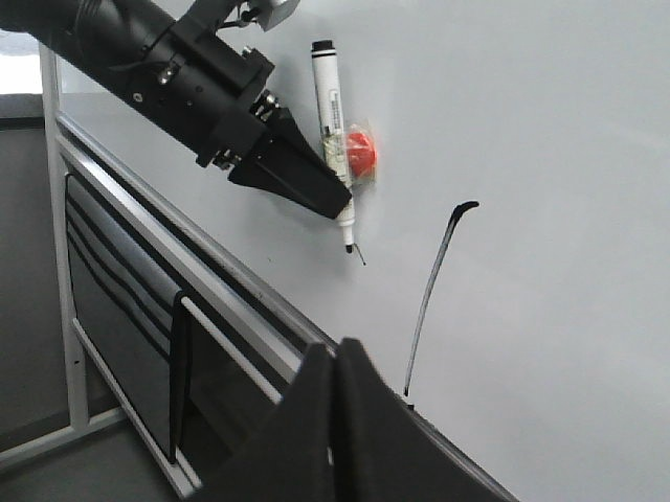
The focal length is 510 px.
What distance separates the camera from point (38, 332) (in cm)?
101.6

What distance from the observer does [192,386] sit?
65.7cm

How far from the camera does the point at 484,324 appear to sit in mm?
290

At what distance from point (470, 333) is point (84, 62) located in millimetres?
261

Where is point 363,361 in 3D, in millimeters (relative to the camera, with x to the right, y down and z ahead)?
(5, 24, 100)

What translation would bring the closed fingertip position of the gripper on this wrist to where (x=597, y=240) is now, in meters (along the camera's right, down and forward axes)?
(0.116, -0.032, 0.117)

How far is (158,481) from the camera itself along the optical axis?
1152mm

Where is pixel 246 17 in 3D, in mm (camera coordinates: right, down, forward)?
(-56, -134, 310)

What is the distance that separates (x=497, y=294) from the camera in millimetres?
279

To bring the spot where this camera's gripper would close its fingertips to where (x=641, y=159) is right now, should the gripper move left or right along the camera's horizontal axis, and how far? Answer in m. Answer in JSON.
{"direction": "right", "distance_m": 0.125}

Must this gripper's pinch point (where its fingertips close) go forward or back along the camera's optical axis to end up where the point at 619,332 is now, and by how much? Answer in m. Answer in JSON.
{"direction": "forward", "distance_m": 0.118}

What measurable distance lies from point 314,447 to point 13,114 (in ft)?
3.078

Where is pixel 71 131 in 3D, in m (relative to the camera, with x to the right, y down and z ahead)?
(-0.414, -0.169, 0.801)

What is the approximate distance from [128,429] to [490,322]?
4.002 ft

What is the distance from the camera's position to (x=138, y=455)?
1203 mm

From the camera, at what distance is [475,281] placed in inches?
11.33

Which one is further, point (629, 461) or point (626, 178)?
point (629, 461)

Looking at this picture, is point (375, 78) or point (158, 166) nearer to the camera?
point (375, 78)

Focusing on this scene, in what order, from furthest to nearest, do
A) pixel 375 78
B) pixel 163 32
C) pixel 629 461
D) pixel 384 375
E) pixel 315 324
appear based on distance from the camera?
pixel 315 324 > pixel 384 375 > pixel 375 78 > pixel 163 32 > pixel 629 461

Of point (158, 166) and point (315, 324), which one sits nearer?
point (315, 324)

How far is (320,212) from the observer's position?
1.052 feet

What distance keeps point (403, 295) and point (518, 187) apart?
108mm

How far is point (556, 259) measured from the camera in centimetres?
25.0

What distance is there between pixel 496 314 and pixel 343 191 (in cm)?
11.6

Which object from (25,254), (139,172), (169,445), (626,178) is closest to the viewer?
(626,178)

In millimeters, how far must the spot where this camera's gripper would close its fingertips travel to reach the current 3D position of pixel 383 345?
244
